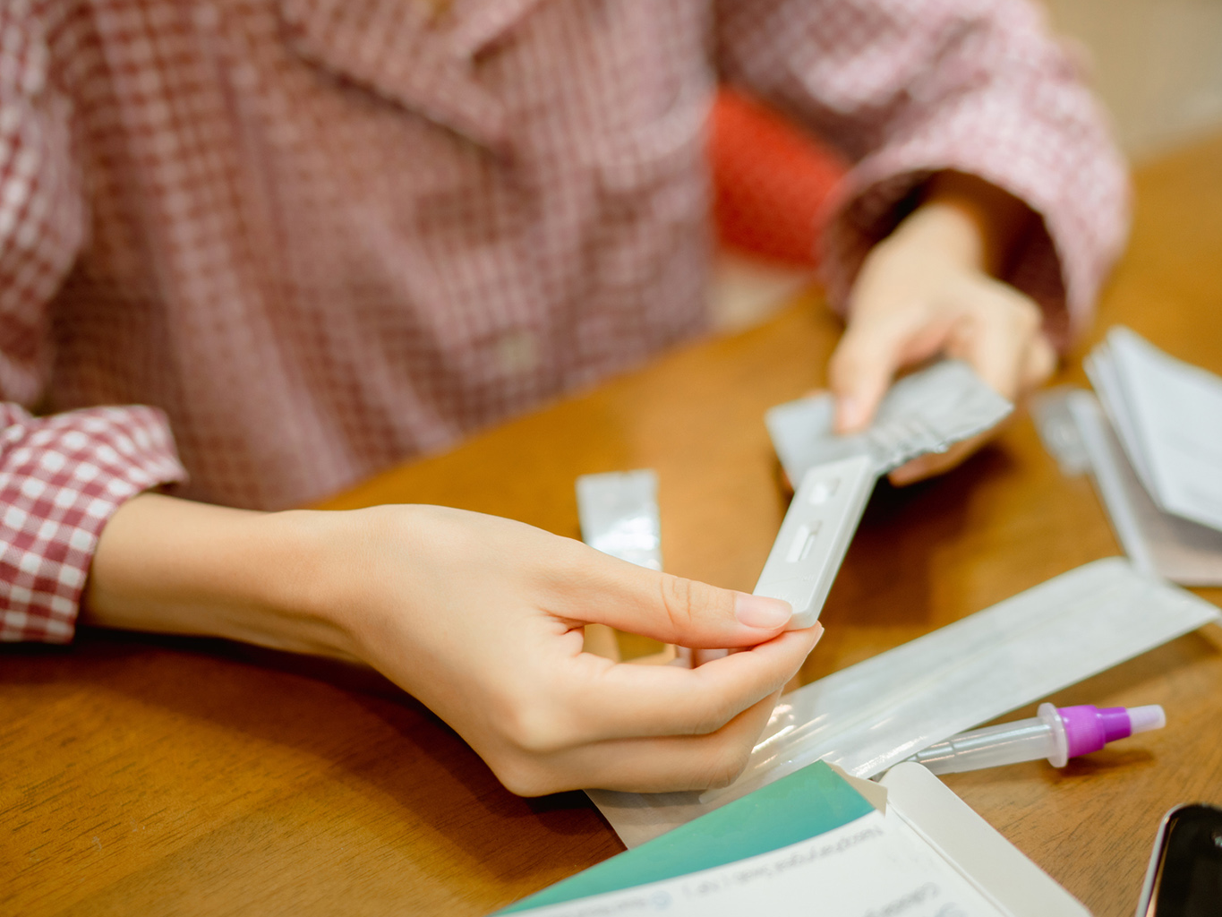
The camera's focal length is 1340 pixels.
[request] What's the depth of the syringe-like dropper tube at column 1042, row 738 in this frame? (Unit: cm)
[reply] 34.6 cm
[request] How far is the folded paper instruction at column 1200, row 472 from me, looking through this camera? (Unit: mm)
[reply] 436 mm
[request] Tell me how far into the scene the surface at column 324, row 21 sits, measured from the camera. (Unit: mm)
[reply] 518 mm
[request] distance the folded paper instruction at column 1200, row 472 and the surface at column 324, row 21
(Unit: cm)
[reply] 36.0 cm
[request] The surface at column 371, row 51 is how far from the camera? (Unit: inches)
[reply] 20.7 in
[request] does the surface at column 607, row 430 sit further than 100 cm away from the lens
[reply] No
